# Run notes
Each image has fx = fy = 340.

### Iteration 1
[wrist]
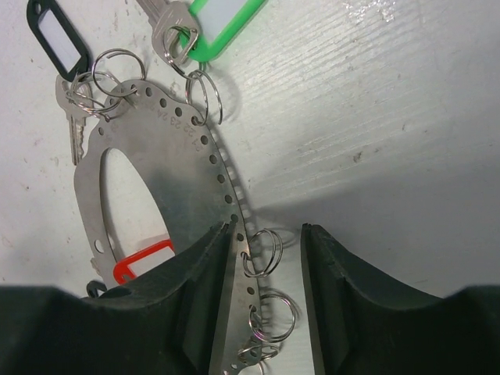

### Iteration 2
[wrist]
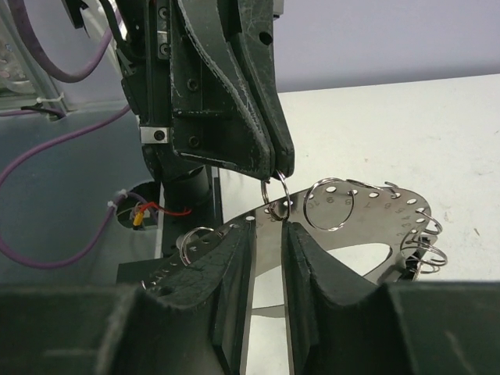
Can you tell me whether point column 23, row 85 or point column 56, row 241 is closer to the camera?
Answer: Point column 56, row 241
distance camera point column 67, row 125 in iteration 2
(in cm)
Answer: 65.5 cm
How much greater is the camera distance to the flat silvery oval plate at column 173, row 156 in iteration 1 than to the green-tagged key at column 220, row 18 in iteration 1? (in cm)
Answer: 3.3 cm
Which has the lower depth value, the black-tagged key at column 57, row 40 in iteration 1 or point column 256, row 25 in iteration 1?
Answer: Point column 256, row 25 in iteration 1
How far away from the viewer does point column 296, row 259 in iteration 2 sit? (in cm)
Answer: 10.4 cm
